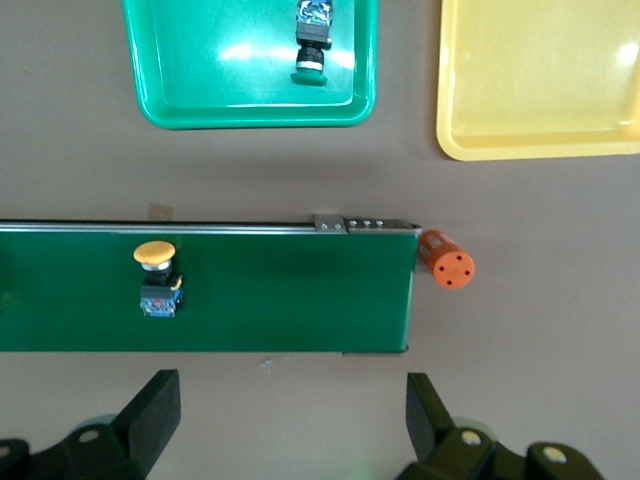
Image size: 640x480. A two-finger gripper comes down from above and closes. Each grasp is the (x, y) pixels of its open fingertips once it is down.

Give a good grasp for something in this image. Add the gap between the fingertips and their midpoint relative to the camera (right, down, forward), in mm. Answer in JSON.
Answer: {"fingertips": [[136, 280], [189, 277]], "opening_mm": 58, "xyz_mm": [-172, 40, 416]}

